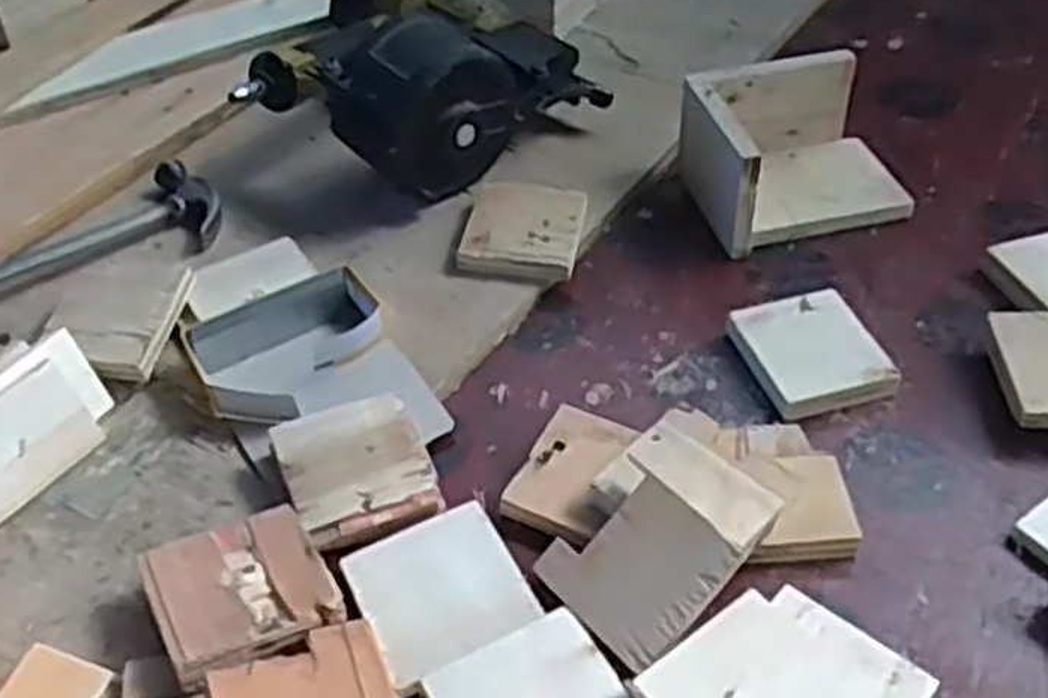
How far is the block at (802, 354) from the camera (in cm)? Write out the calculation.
Opposite edges: (727, 318), (899, 385)
True size ≈ 12.6 cm
Apparent size = √((899 - 727)² + (385 - 318)²) = 185 px
Focal length ≈ 1050 px
Depth = focal length × true size / apparent size = 1050 × 12.6 / 185 = 71.5 cm
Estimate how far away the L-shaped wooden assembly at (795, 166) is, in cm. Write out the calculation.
Opposite edges: (686, 78), (911, 214)
True size ≈ 20.9 cm
Apparent size = √((911 - 686)² + (214 - 78)²) = 263 px
Depth = focal length × true size / apparent size = 1050 × 20.9 / 263 = 83.4 cm
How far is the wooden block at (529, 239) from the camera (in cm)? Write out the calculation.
Opposite edges: (465, 223), (581, 241)
True size ≈ 9.1 cm
Apparent size = √((581 - 465)² + (241 - 223)²) = 117 px
Depth = focal length × true size / apparent size = 1050 × 9.1 / 117 = 81.7 cm
